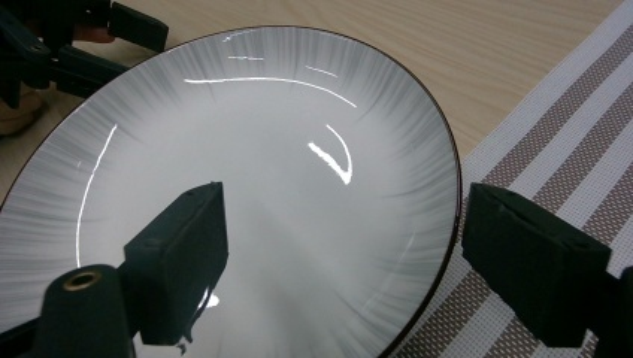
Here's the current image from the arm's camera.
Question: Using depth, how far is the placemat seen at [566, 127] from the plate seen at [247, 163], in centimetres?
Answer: ~17.7 cm

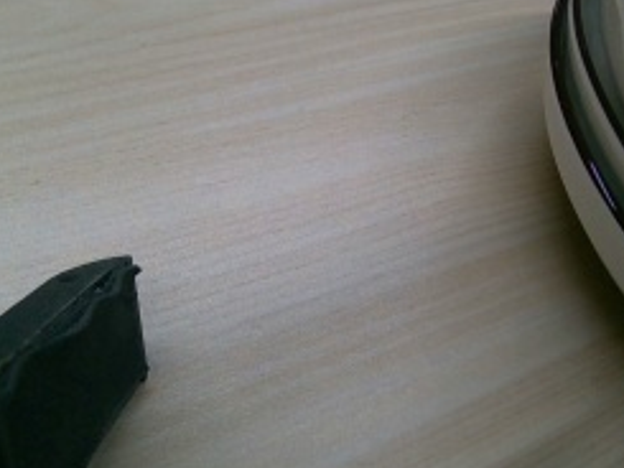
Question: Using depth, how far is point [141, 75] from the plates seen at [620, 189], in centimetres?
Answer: ~11.1 cm

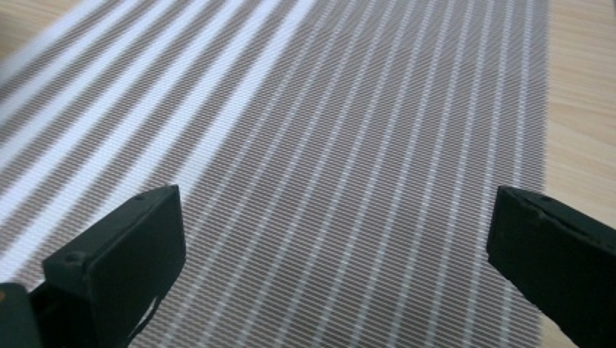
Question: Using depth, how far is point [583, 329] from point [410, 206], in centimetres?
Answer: ~8.3 cm

